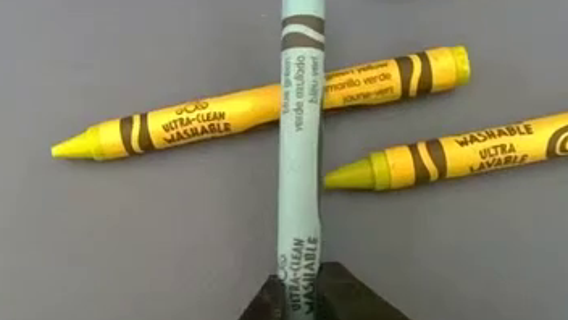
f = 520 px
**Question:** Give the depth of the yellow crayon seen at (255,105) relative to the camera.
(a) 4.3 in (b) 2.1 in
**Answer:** a

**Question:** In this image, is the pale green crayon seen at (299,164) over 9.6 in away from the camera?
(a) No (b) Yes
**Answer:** a

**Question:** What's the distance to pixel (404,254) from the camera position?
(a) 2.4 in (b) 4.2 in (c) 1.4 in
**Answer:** b

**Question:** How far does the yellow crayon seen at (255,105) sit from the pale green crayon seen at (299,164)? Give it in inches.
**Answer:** 0.7 in.

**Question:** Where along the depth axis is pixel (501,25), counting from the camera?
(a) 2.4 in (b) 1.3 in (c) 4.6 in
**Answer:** c

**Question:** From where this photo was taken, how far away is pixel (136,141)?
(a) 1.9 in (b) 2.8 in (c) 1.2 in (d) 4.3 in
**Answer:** d

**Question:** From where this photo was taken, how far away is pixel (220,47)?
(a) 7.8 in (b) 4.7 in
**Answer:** b

